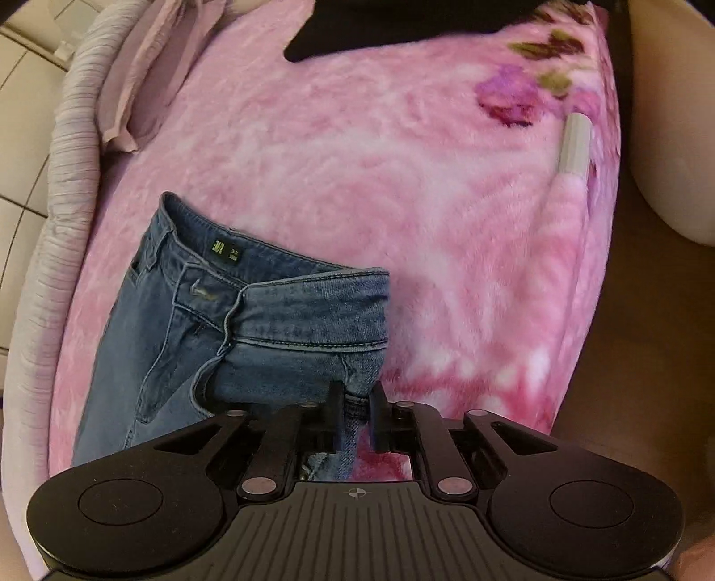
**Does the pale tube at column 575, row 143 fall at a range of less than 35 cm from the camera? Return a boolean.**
true

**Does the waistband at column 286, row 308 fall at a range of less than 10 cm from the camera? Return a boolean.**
false

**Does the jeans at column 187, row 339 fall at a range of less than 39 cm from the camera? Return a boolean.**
true

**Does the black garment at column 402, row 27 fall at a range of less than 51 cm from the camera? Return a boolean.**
true

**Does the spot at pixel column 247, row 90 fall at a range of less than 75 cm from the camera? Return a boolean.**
true

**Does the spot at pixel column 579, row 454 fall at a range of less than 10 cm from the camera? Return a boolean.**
true

